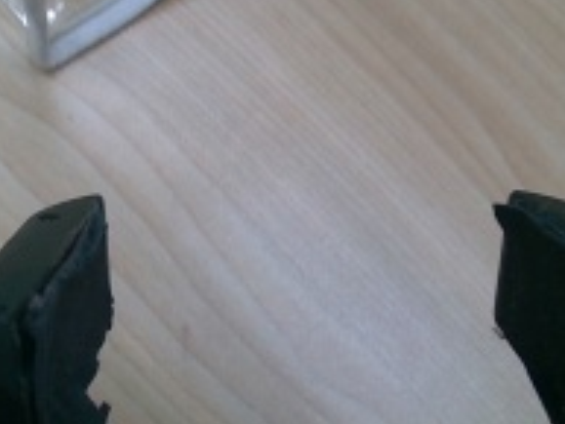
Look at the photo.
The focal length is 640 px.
Relative to the camera, the surface at (x=317, y=109) sits at a depth of 22.0 centimetres.
Measured from the camera, the farther of the surface at (x=437, y=241) and the surface at (x=115, y=276) is the surface at (x=437, y=241).
Comparing the surface at (x=557, y=214) and the surface at (x=36, y=176), the more distant object is the surface at (x=36, y=176).
The distance between the camera and the surface at (x=352, y=27) comes out to 23.7 centimetres.
The range from the camera to the surface at (x=165, y=115) is 20.5 centimetres.
The distance of the surface at (x=115, y=276) from the surface at (x=317, y=109) is about 8.9 centimetres.
